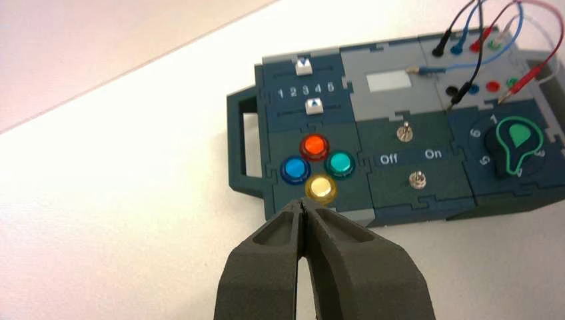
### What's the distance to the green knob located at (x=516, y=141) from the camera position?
27.8 cm

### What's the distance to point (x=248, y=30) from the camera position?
50.2 cm

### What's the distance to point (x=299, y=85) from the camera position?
34.8 cm

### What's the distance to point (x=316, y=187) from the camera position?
29.3 cm

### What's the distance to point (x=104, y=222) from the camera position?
40.0 cm

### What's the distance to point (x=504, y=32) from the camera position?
34.9 cm

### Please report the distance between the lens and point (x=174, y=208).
39.8 cm

